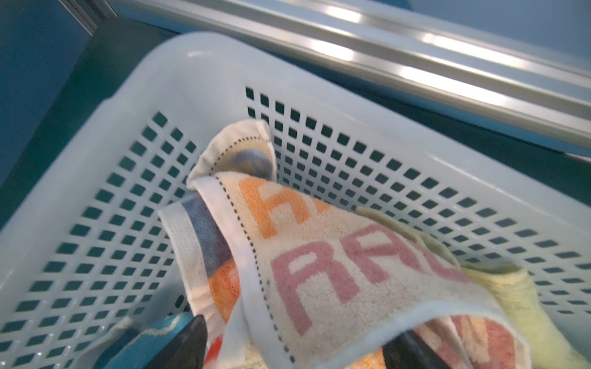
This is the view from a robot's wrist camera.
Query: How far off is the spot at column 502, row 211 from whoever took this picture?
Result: 106mm.
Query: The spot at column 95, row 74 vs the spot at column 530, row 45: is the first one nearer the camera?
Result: No.
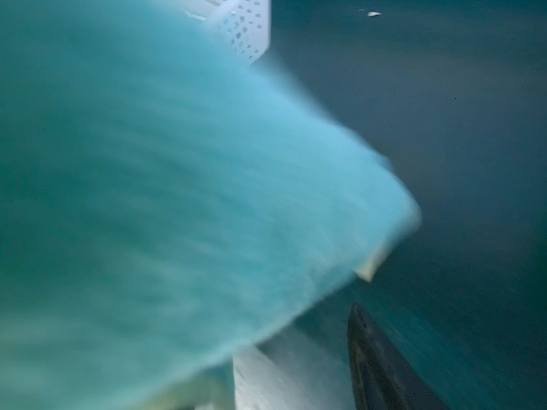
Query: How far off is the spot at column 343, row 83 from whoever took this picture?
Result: 275mm.
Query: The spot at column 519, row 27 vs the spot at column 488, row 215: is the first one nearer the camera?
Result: No.
